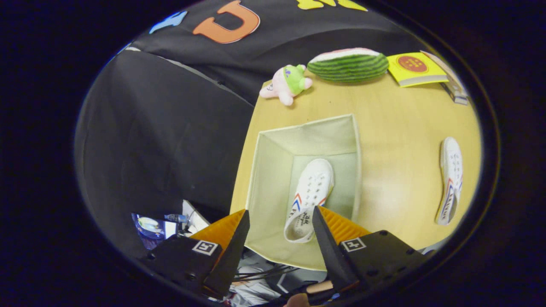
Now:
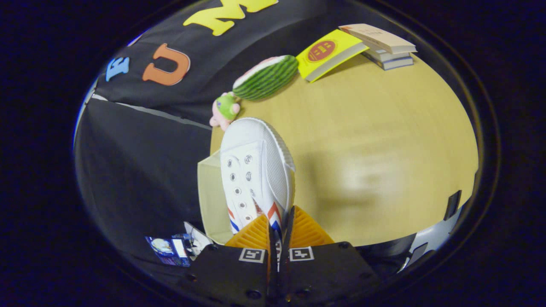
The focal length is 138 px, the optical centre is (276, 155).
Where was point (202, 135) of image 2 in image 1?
[236, 106]
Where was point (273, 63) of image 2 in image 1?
[372, 54]
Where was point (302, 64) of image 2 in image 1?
[393, 67]
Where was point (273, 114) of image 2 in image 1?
[358, 104]
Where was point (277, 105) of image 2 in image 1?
[364, 95]
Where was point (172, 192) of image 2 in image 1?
[181, 165]
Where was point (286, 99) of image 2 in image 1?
[373, 93]
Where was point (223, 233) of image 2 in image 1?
[261, 235]
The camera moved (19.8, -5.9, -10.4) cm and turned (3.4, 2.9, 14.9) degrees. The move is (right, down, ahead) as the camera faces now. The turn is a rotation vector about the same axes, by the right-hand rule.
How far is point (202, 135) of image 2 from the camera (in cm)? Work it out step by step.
Match in image 1: (236, 106)
Lens distortion: too large to triangulate
Estimated depth ≈ 99.7 cm
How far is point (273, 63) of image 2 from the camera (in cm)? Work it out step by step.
Match in image 1: (372, 54)
Lens distortion: too large to triangulate
Estimated depth ≈ 36.7 cm
